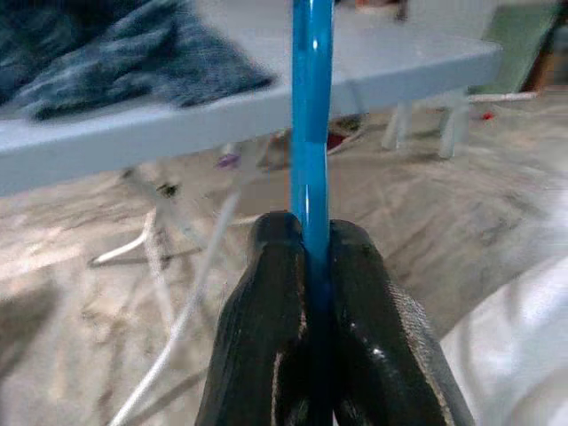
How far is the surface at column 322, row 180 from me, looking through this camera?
About 87 mm.

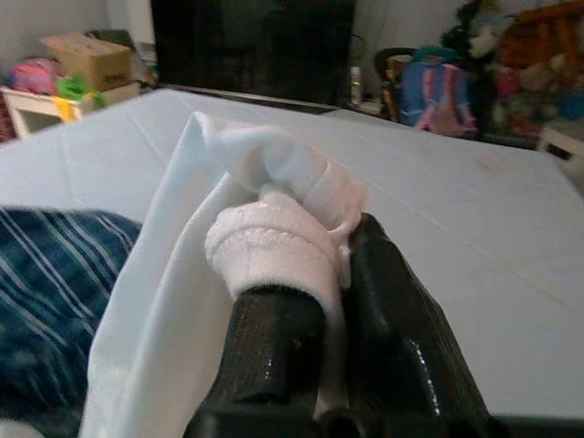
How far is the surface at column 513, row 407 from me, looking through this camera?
About 228 mm.

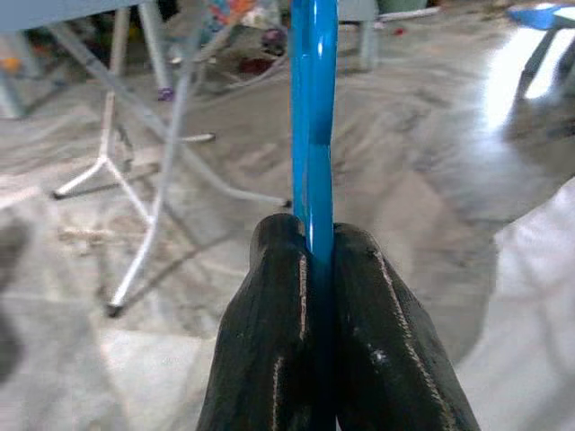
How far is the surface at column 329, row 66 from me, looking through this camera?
About 76 mm.

